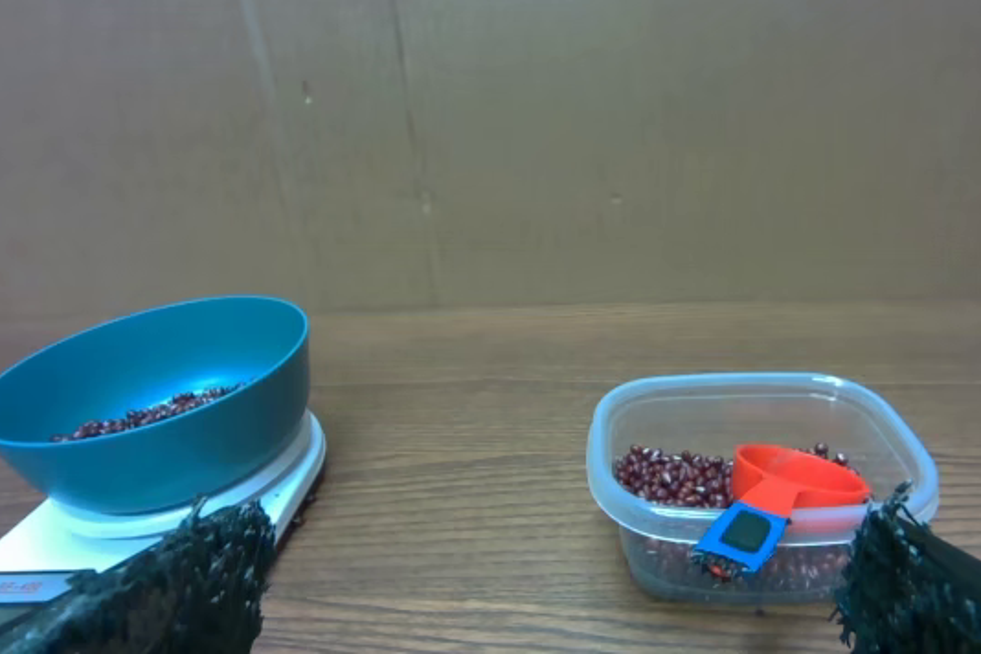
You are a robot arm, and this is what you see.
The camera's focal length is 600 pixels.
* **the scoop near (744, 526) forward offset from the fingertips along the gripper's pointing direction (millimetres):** 99
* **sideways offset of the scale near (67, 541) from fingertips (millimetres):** left: 280
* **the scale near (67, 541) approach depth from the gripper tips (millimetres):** 175
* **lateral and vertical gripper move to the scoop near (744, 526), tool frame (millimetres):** right: 66 and down: 92
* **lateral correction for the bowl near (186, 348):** left
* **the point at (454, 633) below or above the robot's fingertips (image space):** below
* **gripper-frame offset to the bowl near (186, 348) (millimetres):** left: 273, down: 122 and forward: 301
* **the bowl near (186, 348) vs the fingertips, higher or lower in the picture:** higher
